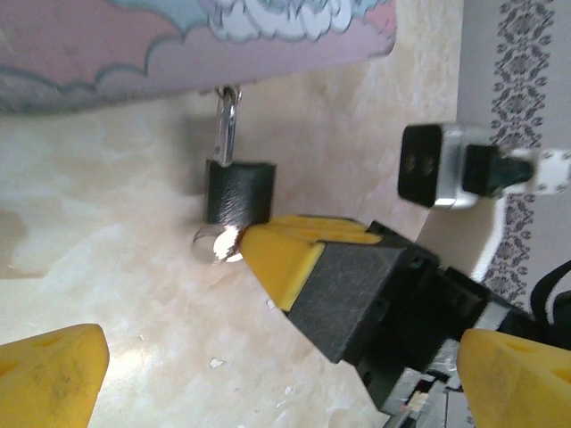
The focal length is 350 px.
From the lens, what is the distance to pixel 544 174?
15.5cm

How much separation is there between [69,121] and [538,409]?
15.9 centimetres

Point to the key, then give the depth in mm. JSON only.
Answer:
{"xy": [212, 245], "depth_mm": 161}

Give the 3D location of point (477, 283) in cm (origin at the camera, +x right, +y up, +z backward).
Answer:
(8.3, -2.8, -14.6)

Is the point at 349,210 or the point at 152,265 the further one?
the point at 349,210

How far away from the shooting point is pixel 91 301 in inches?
5.51

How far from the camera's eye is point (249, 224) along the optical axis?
0.537 ft

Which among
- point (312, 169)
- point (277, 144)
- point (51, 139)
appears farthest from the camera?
point (312, 169)

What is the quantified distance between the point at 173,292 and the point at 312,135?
0.471ft

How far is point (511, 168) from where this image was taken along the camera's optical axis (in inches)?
6.06

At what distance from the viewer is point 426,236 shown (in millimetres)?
192

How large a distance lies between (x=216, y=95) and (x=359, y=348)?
14.2cm

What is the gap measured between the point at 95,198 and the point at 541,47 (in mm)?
658

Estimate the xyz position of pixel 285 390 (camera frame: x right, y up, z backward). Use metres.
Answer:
(0.005, -0.124, -0.250)

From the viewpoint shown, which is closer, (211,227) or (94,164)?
(94,164)

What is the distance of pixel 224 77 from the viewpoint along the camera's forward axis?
0.289 feet

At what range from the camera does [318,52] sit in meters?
0.12

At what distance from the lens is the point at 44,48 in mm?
58
